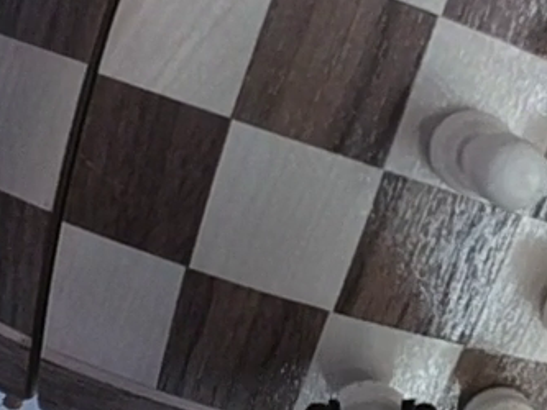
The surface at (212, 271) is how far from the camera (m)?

0.11 meters

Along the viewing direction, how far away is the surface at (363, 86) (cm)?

10 centimeters

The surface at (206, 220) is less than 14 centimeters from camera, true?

yes

